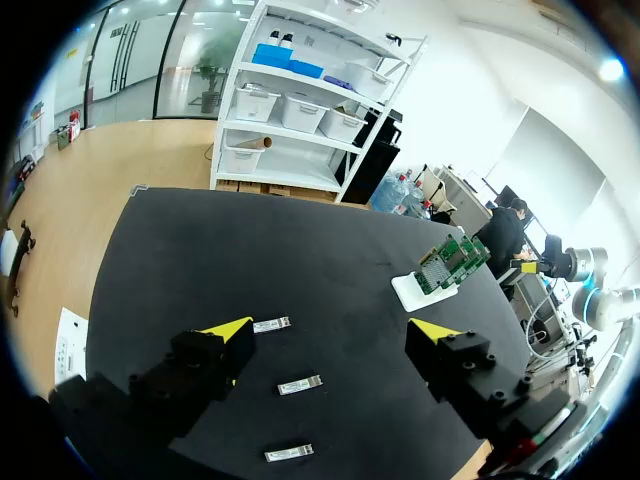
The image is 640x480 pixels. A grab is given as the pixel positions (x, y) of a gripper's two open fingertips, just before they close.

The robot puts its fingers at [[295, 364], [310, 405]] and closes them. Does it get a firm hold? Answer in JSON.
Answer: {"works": true}

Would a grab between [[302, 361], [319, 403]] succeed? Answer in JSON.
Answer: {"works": true}

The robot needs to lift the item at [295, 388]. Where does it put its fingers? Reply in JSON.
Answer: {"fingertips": [[295, 372], [304, 398]]}

